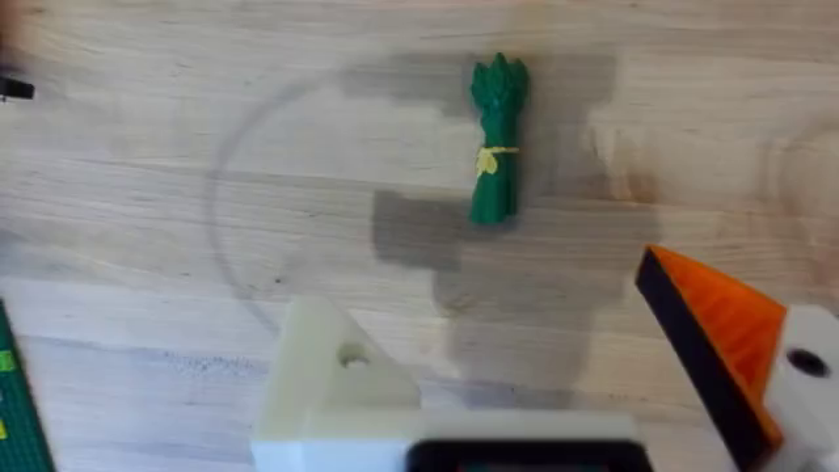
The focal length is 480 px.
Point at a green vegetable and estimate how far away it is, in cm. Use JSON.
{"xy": [496, 142], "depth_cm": 28.7}
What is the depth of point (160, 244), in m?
0.340
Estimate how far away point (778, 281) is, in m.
0.311
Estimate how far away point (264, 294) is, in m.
0.342
